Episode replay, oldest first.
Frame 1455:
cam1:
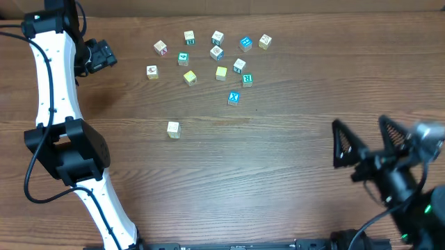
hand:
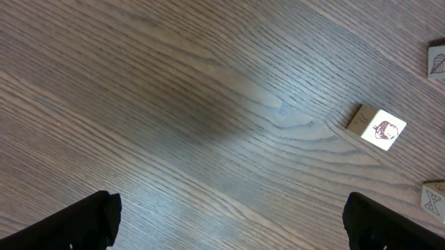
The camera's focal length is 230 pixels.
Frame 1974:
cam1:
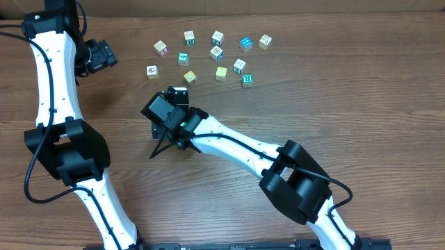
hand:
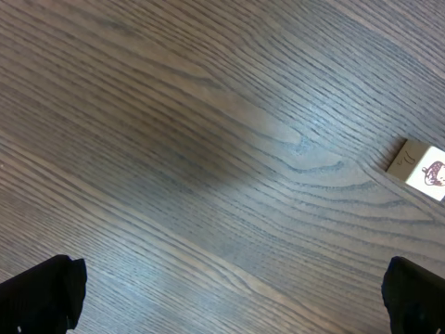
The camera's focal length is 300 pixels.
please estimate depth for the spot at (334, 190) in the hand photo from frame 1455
roughly 25.6 centimetres
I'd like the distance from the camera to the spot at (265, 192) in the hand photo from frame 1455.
roughly 25.7 centimetres
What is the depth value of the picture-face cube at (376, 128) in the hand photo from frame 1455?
roughly 20.7 centimetres
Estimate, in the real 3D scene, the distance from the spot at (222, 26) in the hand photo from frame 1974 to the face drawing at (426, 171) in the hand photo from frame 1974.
roughly 17.5 centimetres
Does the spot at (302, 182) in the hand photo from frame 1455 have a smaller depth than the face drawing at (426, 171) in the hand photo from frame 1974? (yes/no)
no
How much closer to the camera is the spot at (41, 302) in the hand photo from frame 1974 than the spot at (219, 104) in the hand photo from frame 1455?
15.6 centimetres
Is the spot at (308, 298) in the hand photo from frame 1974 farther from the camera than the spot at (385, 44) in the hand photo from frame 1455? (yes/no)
yes
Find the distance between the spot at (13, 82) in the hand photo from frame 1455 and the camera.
roughly 23.2 centimetres
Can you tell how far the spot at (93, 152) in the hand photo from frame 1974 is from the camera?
roughly 23.7 centimetres
